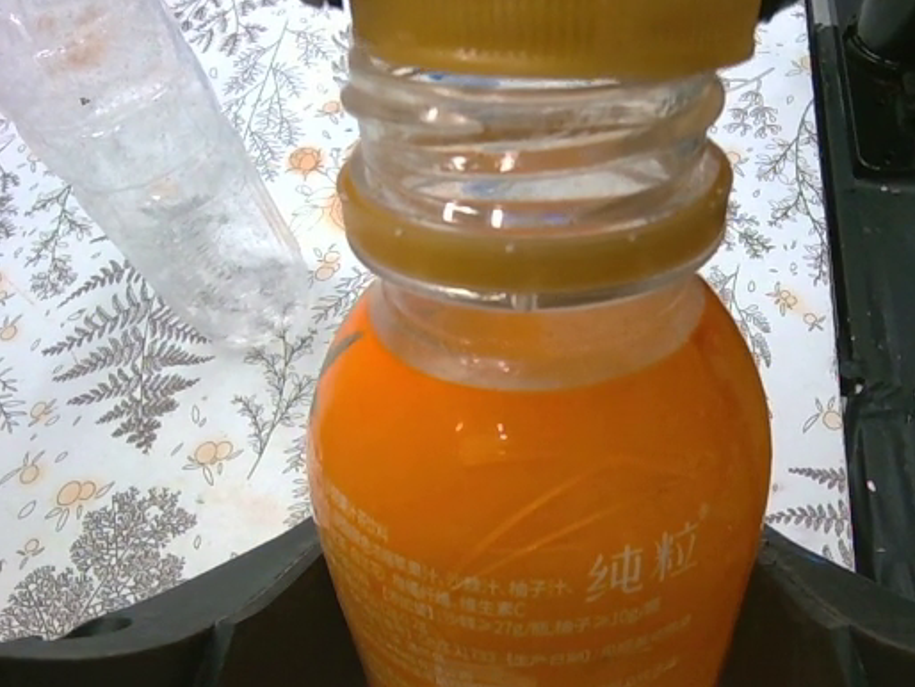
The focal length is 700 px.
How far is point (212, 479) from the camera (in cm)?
29.6
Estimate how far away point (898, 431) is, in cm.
28.8
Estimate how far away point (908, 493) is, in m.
0.275
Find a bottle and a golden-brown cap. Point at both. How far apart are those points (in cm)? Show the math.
Bottle: pixel (540, 449), depth ≈ 6.8 cm
Golden-brown cap: pixel (627, 31), depth ≈ 5.3 cm
Gap across the image ≈ 3.3 cm
Depth gap = 6.8 − 5.3 = 1.5 cm
Total distance = √(gap across the image² + depth gap²) = √(3.3² + 1.5²) = 3.6 cm
